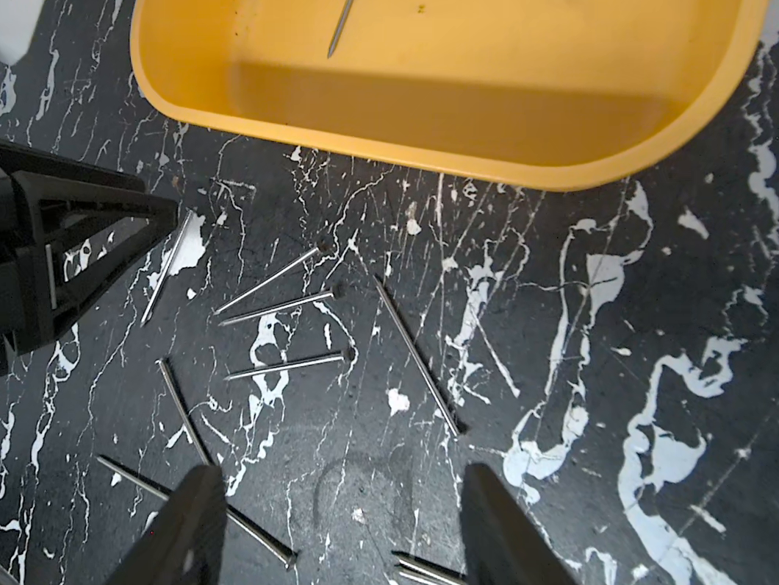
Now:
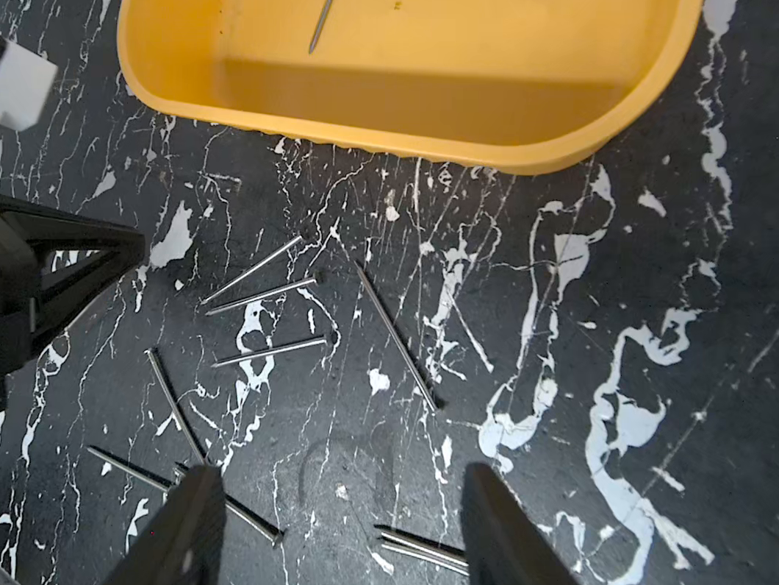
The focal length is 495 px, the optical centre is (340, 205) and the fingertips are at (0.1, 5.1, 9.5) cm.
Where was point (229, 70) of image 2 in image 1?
[244, 74]
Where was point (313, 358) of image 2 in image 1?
[329, 375]
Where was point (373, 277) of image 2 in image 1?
[393, 292]
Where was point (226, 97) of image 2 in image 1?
[241, 103]
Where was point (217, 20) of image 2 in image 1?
[232, 22]
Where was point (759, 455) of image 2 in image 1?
out of view
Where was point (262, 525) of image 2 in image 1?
[275, 544]
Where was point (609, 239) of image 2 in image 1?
[646, 261]
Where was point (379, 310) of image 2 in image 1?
[399, 328]
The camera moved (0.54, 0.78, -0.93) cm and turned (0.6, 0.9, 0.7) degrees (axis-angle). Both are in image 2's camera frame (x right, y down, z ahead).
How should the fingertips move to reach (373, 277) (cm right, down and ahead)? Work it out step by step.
In image 1: (393, 292)
Lens distortion: small
Corrected for the turn = (393, 292) rotated by (-0.6, -0.9, -0.7) degrees = (386, 297)
Disparity in y = 297 - 277 = 20 px
Pixels from centre = 297 - 205 = 92 px
Depth = (focal length * move down - pixels from centre * move ahead) / disparity = (495 * 0.78 - 92 * (-0.93)) / 20 = (386.1 - (-85.56)) / 20 = 471.66 / 20 = 23.6 cm
Right of the camera ≈ 1.6 cm
Down from the camera ≈ 3.2 cm
Offset = (right, down, depth) - fingertips = (1.6, 3.2, 23.6) - (0.1, 5.1, 9.5) = (1.5, -1.9, 14.1) cm
Is that point where the fingertips would close? no
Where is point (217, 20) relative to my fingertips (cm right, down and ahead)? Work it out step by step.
In image 1: (232, 22)
Lens distortion: small
Corrected for the turn = (232, 22) rotated by (-0.6, -0.9, -0.7) degrees = (222, 29)
Disparity in y = 29 - 20 = 9 px, too small to triangulate
Estimated depth ≈ 29.9 cm
Right of the camera ≈ -7.5 cm
Down from the camera ≈ -10.4 cm
Offset = (right, down, depth) - fingertips = (-7.5, -10.4, 29.9) - (0.1, 5.1, 9.5) = (-7.6, -15.5, 20.4) cm
Is that point where the fingertips would close? no
